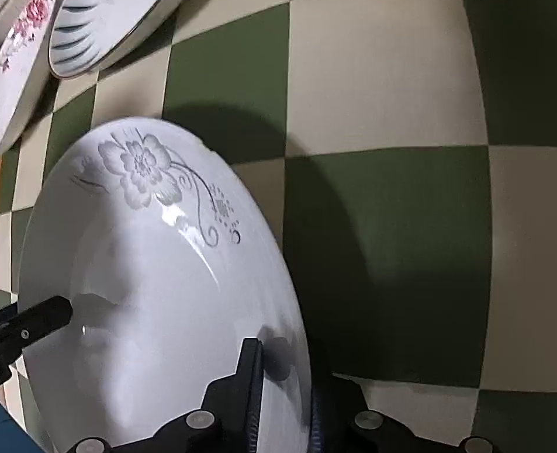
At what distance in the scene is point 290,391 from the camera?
9.6 cm

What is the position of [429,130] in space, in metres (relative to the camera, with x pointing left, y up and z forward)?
(-0.052, 0.034, 0.114)

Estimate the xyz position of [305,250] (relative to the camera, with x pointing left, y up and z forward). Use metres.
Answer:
(-0.010, -0.009, 0.134)

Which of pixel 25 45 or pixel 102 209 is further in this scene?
pixel 25 45

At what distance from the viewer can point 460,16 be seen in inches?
4.30

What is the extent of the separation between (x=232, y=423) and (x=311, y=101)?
0.382 ft

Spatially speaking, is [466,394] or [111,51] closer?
[466,394]

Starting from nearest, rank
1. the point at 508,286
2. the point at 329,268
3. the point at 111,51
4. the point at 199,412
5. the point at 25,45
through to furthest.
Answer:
1. the point at 199,412
2. the point at 508,286
3. the point at 329,268
4. the point at 111,51
5. the point at 25,45

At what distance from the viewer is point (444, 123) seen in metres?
0.112

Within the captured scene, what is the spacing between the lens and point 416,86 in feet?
0.385

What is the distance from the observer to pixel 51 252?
0.184 metres

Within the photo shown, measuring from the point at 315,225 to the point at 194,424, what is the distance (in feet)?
0.274

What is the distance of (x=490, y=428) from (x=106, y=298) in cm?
18.9

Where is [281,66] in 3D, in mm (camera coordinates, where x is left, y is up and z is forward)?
(-1, 69, 146)

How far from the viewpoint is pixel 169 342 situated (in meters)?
0.154

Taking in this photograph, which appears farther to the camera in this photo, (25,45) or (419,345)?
(25,45)

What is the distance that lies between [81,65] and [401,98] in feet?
0.681

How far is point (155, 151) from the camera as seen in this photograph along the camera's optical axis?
0.452ft

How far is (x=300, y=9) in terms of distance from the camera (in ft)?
0.473

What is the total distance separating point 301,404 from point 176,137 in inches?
3.79

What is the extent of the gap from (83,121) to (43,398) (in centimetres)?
18.9

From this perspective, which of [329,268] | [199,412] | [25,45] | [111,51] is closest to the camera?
[199,412]

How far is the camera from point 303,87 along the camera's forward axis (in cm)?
14.0
